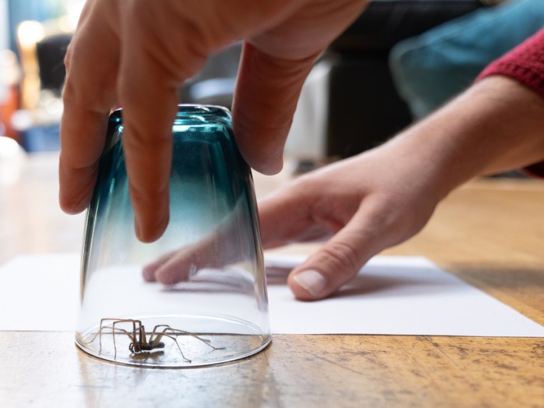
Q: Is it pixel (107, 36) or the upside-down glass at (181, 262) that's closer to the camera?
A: pixel (107, 36)
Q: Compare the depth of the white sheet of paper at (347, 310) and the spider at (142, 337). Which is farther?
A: white sheet of paper
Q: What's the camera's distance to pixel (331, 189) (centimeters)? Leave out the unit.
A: 53.9
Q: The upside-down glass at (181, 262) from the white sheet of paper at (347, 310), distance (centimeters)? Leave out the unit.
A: 10.0
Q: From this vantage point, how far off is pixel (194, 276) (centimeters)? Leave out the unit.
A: 40.9
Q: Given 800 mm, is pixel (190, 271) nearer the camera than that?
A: yes
